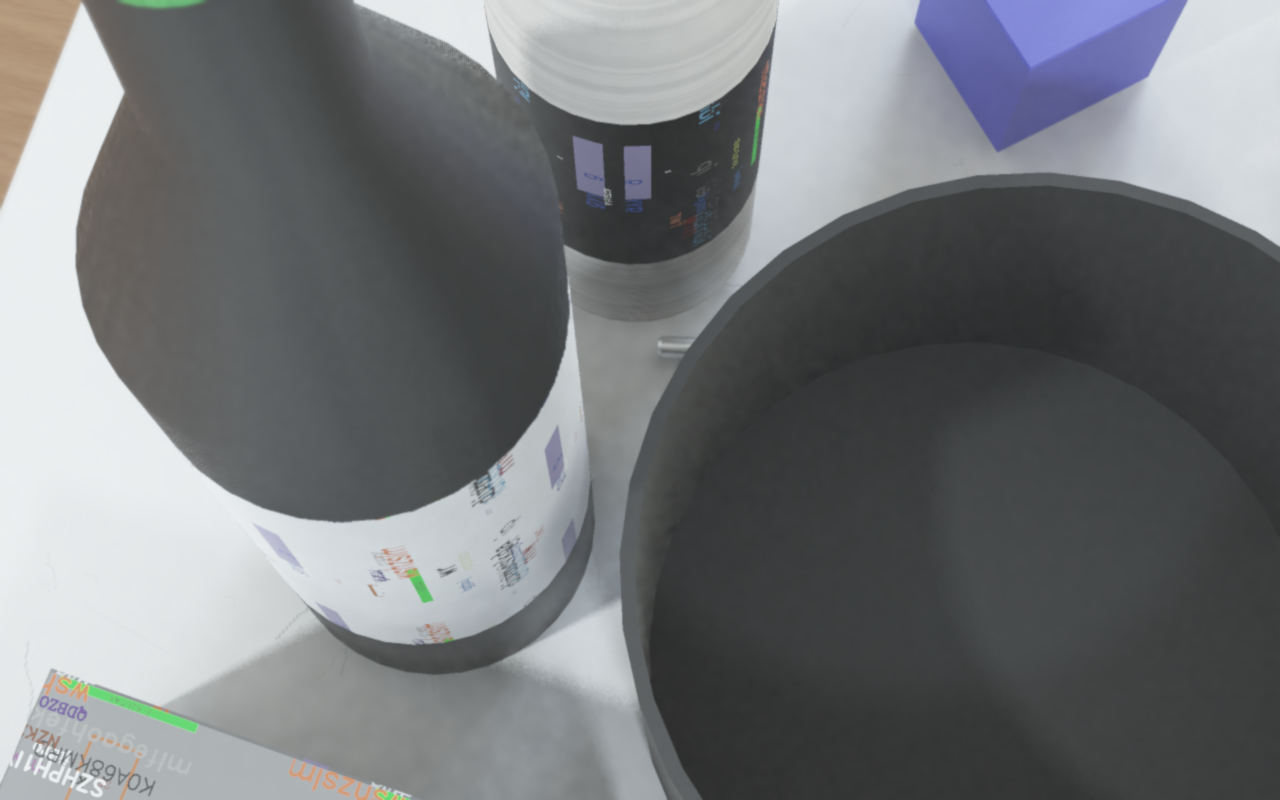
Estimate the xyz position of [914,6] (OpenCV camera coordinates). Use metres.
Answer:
(0.073, -0.105, 0.528)

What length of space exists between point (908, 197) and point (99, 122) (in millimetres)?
229

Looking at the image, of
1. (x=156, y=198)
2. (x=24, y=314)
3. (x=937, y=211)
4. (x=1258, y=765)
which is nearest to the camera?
(x=156, y=198)

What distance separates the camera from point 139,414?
0.49 meters

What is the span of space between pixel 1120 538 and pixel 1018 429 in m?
0.04

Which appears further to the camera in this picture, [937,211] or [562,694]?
[562,694]

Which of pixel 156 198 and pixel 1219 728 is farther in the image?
pixel 1219 728

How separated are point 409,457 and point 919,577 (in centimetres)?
20.3

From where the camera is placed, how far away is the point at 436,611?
0.41 metres

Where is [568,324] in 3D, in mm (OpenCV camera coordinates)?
(-12, -13, 341)

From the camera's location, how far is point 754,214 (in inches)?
20.08

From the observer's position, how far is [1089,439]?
487 millimetres

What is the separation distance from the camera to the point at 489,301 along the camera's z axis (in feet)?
0.96

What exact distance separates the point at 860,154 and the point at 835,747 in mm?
155

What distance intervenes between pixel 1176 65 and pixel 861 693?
19.0 centimetres

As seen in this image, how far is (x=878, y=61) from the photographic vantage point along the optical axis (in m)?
0.52

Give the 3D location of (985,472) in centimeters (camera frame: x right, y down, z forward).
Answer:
(8.5, 1.8, 48.4)

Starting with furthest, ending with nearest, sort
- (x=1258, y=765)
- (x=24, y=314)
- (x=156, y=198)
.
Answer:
1. (x=24, y=314)
2. (x=1258, y=765)
3. (x=156, y=198)

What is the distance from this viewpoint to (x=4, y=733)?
1.544ft

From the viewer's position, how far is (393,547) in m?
0.35

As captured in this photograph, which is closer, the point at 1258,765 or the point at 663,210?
the point at 663,210

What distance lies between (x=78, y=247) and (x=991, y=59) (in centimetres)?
26.0

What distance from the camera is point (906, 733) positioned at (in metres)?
0.47
